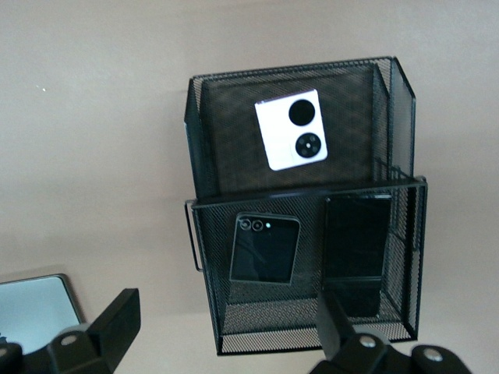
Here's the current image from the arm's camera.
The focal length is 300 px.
### ok so the flip phone at <264, 248> and the white phone at <292, 129>, which one is further away from the camera in this shot
The white phone lies farther out.

### How wide is the flip phone at <264, 248> where the fingers would close on it, in inches?
Best guess: 3 inches.

### Compute the norm of the vector from the slab at <355, 249> to the white phone at <292, 129>. [inches]
approx 7 inches

